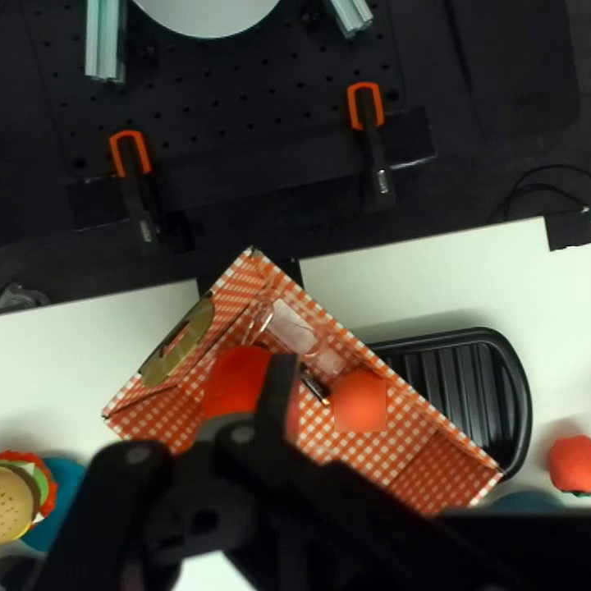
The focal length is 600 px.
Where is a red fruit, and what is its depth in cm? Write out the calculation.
Position in the image: (574, 456)
Edge pixels: (576, 436), (576, 494)
Size in the image = 494 - 436 = 58 px
True size: about 5.3 cm
Distance = focal length * true size / size in the image = 600 * 5.3 / 58 = 54.8 cm
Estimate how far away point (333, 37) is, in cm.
53.2
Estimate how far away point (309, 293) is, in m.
0.578
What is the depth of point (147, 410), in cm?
50.1
